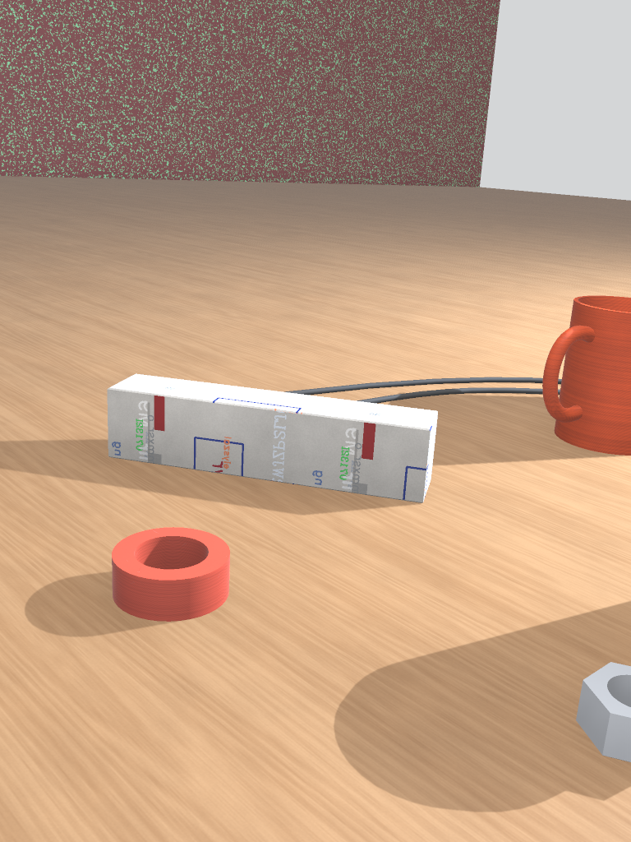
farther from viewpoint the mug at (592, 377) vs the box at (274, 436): The mug.
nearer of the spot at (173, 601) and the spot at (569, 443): The spot at (173, 601).
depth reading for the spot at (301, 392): 0.68m.
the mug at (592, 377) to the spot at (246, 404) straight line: 0.25m.
